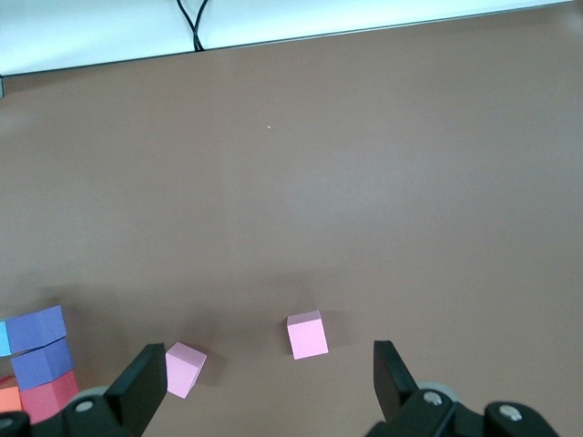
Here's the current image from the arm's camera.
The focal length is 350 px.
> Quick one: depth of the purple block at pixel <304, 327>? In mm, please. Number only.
606
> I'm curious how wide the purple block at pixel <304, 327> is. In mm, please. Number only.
60
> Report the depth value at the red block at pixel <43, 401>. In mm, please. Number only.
616
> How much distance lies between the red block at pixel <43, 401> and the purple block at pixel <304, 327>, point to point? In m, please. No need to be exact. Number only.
0.48
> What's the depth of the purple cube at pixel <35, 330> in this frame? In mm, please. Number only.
614
